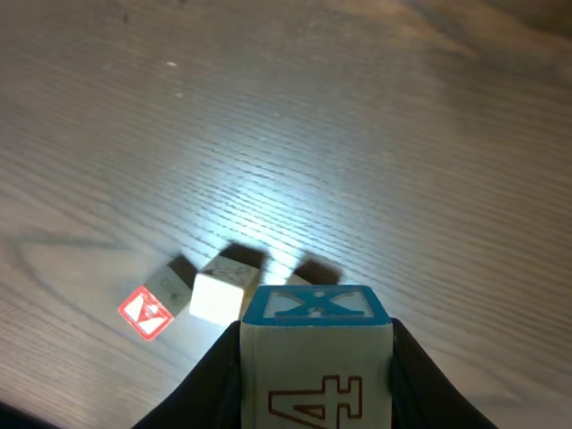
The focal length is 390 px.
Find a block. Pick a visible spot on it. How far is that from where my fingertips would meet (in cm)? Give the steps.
Where the fingertips would meet: at (310, 354), depth ≈ 9.5 cm
Block: at (316, 328), depth ≈ 7.7 cm
Ahead = object depth − fingertip depth = 7.7 − 9.5 = -1.8 cm
Right of the fingertips ≈ 0.1 cm
Down from the fingertips ≈ -1.2 cm
Distance = √(ahead² + right² + down²) = √((-1.8)² + 0.1² + (-1.2)²) = 2.2 cm
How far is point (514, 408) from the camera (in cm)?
24.6
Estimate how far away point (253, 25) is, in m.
0.214
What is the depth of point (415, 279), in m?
0.236
